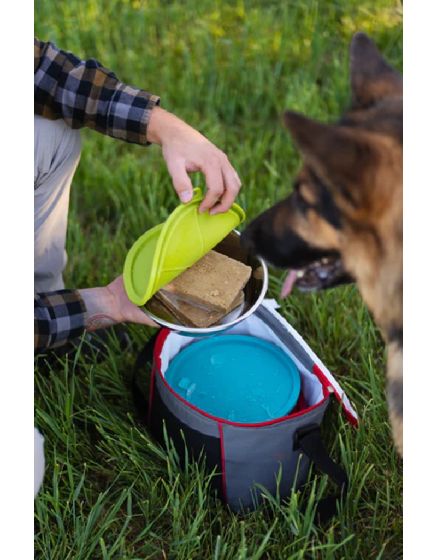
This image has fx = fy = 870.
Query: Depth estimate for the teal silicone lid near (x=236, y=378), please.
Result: roughly 1.155m
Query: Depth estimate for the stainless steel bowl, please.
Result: roughly 1.114m
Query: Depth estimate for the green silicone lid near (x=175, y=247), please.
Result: roughly 1.030m
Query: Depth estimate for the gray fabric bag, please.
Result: roughly 1.033m
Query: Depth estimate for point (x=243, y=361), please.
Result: roughly 1.176m
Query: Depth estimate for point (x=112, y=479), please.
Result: roughly 1.115m
